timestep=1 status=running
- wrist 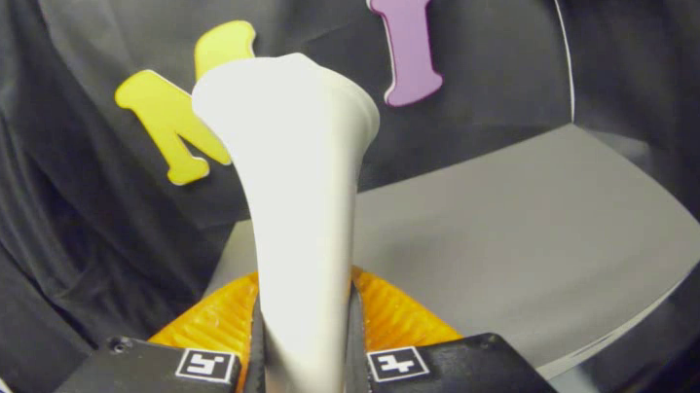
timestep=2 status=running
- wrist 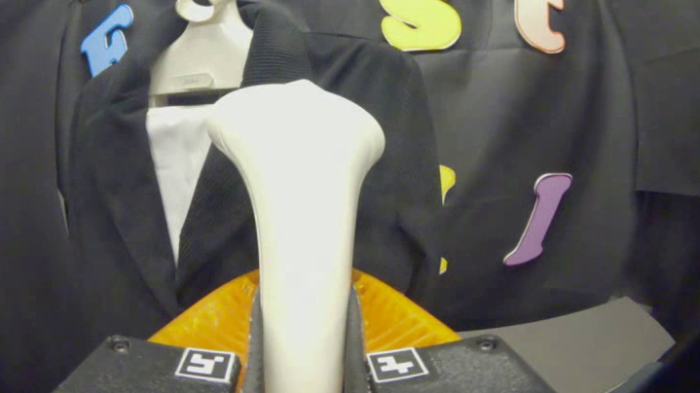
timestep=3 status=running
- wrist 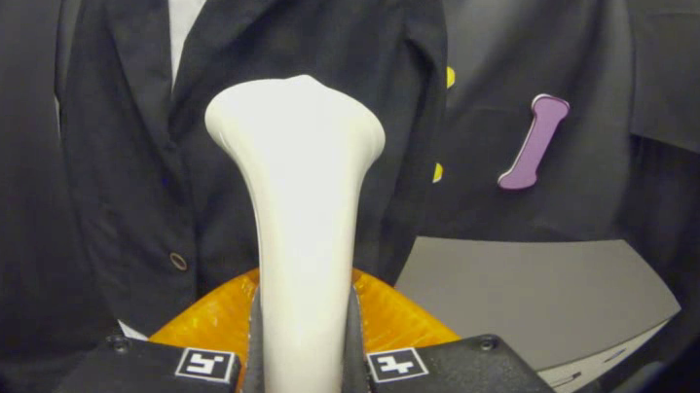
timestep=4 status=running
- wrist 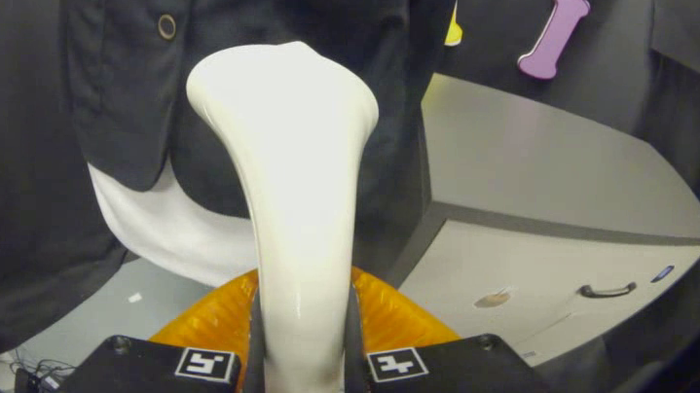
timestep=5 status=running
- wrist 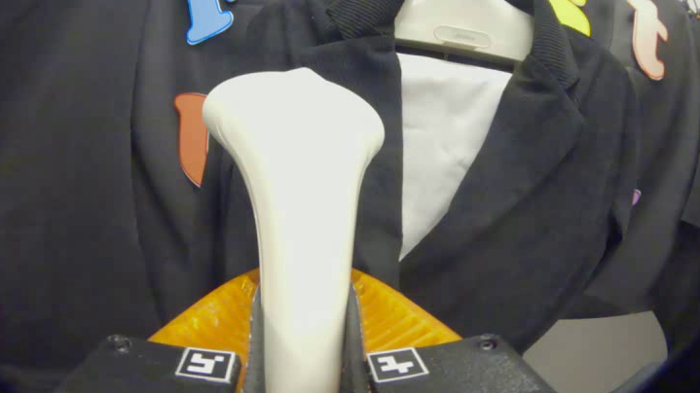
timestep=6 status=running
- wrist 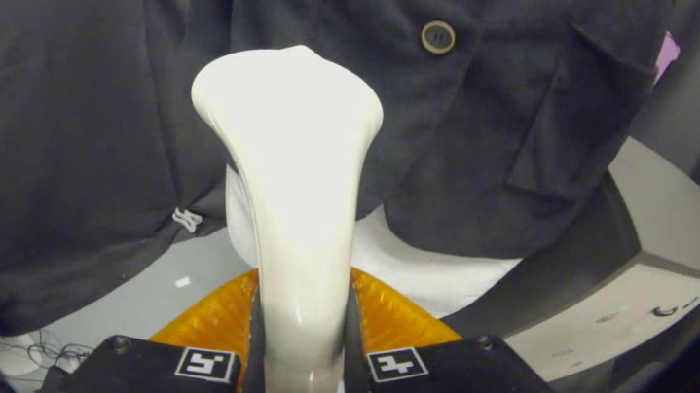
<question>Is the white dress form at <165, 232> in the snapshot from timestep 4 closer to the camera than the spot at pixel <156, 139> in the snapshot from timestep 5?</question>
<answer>yes</answer>
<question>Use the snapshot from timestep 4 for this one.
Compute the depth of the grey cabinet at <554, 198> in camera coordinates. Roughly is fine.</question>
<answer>approx. 20 cm</answer>
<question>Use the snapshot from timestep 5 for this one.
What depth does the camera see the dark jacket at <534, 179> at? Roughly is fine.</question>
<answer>approx. 19 cm</answer>
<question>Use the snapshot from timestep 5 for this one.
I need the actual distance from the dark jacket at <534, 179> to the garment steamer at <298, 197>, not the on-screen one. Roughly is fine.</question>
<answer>approx. 17 cm</answer>
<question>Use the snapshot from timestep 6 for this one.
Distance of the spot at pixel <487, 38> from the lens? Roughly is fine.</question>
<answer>approx. 15 cm</answer>
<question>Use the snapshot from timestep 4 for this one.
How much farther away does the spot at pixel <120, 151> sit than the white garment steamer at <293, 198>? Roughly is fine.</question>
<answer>approx. 14 cm</answer>
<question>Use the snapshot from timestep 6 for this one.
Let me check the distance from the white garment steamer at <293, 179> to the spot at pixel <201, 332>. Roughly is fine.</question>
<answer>approx. 7 cm</answer>
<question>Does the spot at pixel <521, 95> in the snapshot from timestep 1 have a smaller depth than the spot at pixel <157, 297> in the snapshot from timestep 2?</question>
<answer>no</answer>
